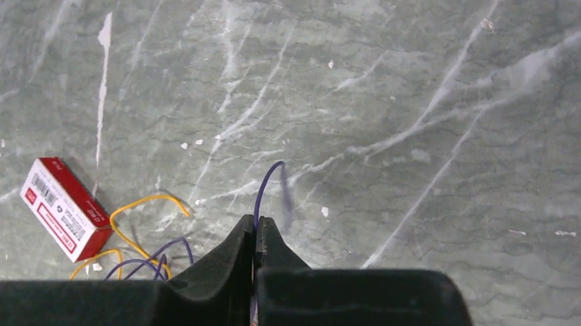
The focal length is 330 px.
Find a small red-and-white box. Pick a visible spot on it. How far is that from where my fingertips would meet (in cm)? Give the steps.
Where the fingertips would meet: at (258, 224), depth ≈ 14.9 cm
Small red-and-white box: at (69, 212), depth ≈ 22.4 cm
Forward = object depth - fingertip depth = 22.4 - 14.9 = 7.5 cm
Right of the fingertips ≈ -13.1 cm
Down from the fingertips ≈ 0.2 cm
Total distance = √(forward² + right² + down²) = √(7.5² + (-13.1)² + 0.2²) = 15.1 cm
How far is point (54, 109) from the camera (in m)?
0.240
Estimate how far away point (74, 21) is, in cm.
22.2
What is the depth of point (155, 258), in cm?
22.4
